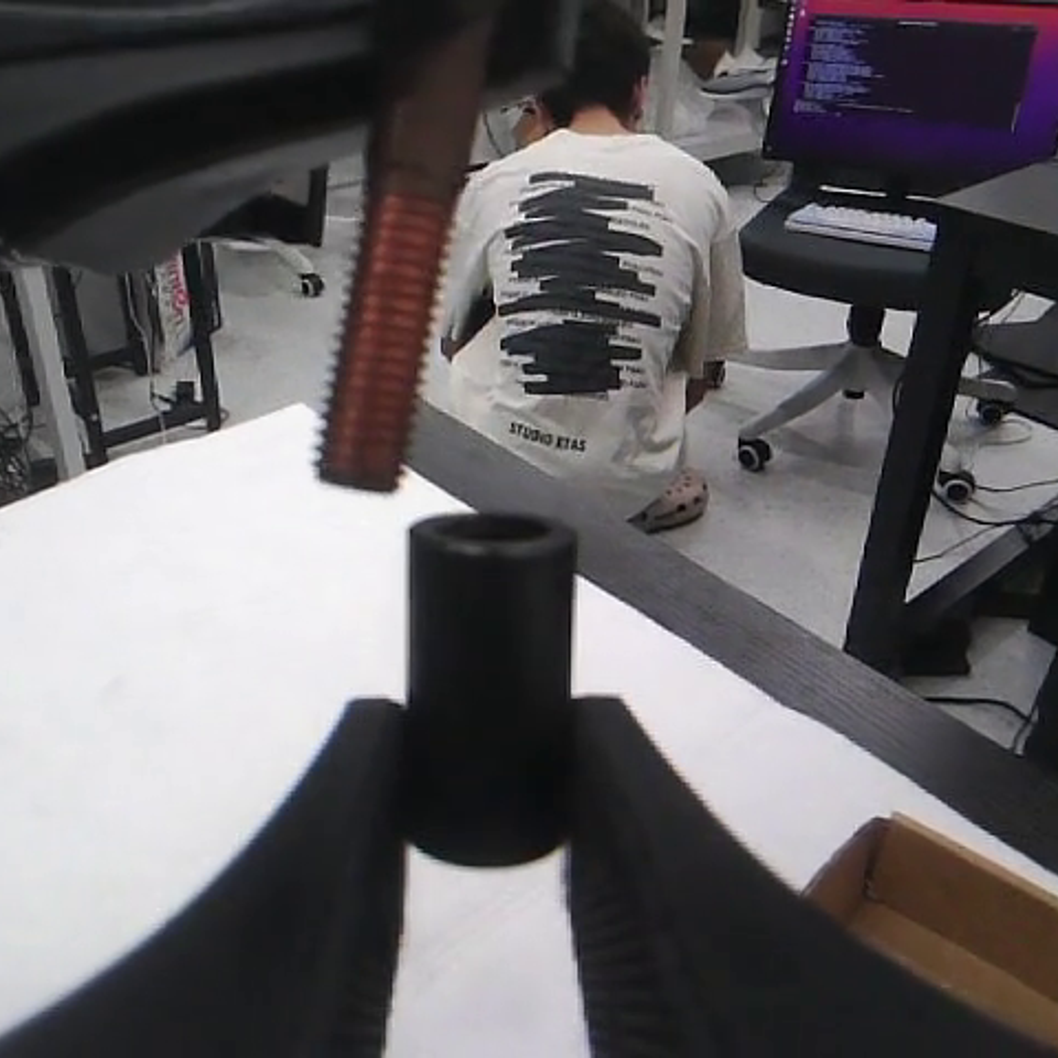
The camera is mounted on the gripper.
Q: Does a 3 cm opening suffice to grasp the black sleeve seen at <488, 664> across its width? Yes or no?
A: yes
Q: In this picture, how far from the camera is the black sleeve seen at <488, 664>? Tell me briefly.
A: Somewhere near 10.9 cm.
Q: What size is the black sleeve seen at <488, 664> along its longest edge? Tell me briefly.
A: It measures roughly 3.6 cm.
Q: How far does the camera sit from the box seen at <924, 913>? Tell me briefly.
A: 41.4 cm or so.
